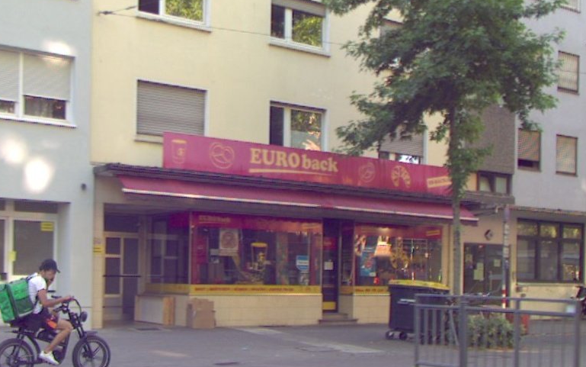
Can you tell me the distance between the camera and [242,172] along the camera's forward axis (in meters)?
18.3

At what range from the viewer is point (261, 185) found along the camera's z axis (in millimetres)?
18689

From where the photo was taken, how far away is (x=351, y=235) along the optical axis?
21869 mm

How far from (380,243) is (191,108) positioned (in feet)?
31.3

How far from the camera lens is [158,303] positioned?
61.2ft

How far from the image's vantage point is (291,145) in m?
19.6

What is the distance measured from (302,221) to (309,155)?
6.17 feet

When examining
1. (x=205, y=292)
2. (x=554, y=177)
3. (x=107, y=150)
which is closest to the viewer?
(x=107, y=150)

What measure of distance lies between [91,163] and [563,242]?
18459mm

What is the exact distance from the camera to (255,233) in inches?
937

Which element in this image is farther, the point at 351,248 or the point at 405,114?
the point at 351,248

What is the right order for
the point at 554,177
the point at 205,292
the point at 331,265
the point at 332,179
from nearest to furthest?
the point at 205,292 < the point at 332,179 < the point at 331,265 < the point at 554,177

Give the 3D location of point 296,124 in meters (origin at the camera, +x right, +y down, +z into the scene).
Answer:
(0.04, -1.64, 22.78)

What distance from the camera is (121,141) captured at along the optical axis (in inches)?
687

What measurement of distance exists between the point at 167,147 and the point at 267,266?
4975 mm

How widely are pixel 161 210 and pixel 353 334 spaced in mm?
6707

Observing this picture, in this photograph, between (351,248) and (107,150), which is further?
(351,248)

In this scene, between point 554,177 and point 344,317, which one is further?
point 554,177

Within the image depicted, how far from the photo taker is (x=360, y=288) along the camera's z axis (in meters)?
21.8

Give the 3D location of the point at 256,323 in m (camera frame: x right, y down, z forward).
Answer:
(-0.89, 3.23, 17.99)

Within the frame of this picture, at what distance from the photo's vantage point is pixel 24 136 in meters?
15.8

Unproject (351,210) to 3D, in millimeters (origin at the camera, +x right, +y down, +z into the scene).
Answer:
(1594, 761, 21745)

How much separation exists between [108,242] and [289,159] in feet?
17.3
